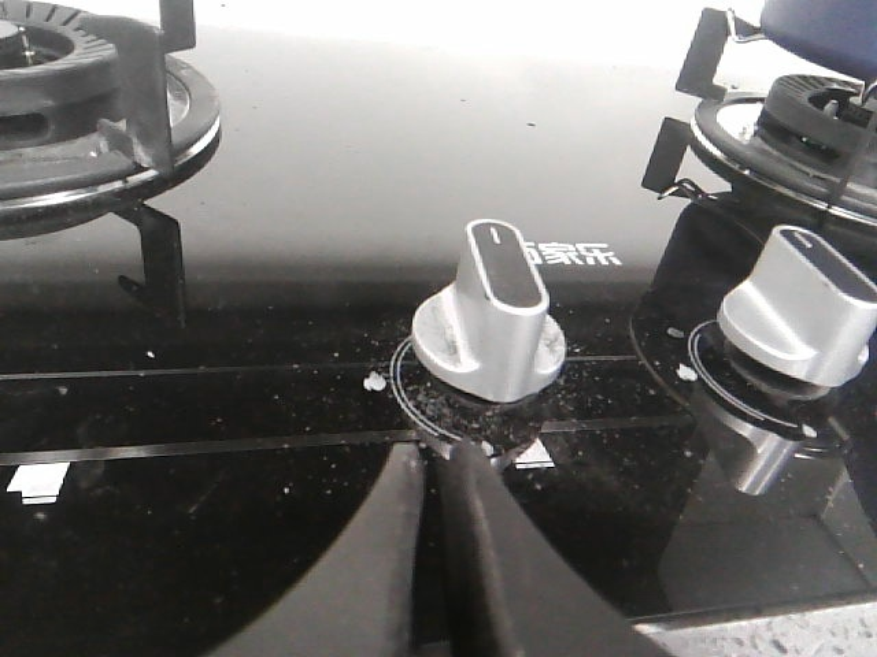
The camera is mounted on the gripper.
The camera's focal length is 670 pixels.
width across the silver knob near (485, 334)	4 centimeters
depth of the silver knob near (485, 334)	17 centimeters
